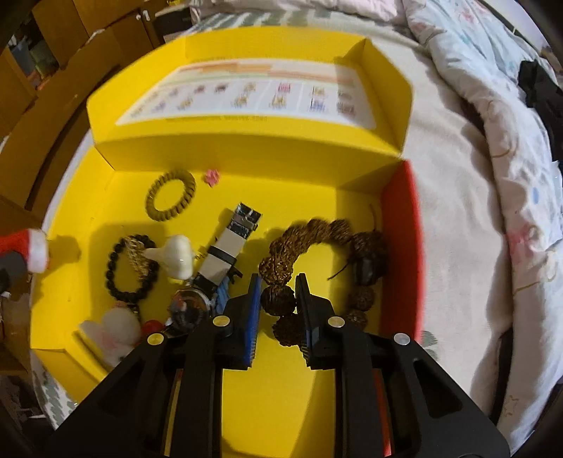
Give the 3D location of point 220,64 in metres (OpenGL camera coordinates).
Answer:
(-0.087, 0.245, -0.255)

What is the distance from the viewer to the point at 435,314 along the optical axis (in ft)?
0.472

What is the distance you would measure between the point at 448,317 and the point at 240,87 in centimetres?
31.4

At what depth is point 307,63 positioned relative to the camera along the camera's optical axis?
24.6 cm

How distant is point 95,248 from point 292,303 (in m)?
0.222

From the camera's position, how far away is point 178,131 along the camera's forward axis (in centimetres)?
16.4

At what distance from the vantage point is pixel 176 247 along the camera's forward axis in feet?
0.457

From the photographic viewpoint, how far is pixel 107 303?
0.155 meters

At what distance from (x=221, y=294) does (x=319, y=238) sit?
0.266ft

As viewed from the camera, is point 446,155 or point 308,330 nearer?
point 308,330

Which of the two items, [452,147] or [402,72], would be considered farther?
[452,147]

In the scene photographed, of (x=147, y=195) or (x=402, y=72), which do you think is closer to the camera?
(x=402, y=72)

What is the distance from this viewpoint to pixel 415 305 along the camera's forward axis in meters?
0.101

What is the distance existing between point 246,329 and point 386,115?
0.689ft

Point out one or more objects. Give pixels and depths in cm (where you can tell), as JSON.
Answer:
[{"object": "brown knobbly-seed bracelet", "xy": [317, 233]}, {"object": "yellow cardboard box", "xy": [106, 197], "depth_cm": 20.8}]

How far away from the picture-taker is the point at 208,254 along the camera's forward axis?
154 mm

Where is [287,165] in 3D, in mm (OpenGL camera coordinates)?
(8, 52, -180)

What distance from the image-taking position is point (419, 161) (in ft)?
0.646
